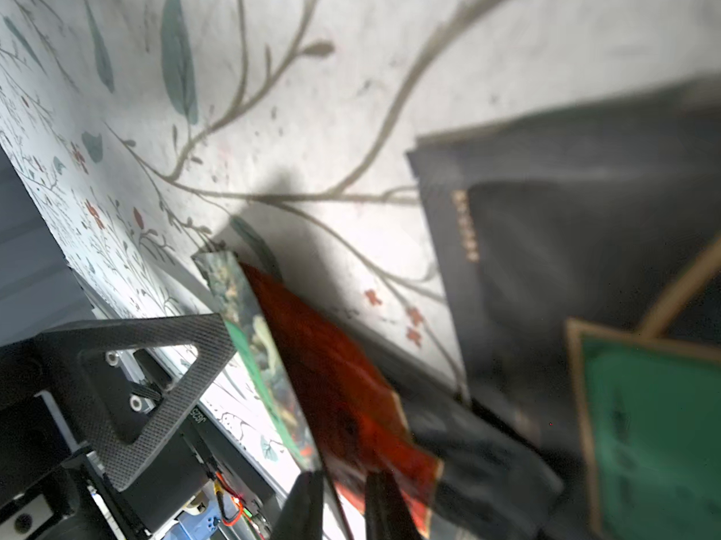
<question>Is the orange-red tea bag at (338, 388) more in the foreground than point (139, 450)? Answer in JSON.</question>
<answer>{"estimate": true}</answer>
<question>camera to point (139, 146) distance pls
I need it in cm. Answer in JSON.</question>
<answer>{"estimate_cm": 12.2}</answer>
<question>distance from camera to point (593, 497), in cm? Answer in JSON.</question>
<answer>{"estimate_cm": 6.0}</answer>
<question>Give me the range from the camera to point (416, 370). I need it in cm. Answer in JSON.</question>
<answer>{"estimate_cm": 7.8}</answer>
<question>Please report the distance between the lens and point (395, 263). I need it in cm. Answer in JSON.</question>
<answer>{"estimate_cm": 6.8}</answer>
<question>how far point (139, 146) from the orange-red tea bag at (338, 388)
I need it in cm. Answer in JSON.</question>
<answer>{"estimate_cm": 9.5}</answer>
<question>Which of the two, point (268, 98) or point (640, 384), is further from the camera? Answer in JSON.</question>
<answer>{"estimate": "point (268, 98)"}</answer>
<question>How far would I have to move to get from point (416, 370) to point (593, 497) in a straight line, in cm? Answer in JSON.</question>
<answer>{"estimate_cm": 3.3}</answer>
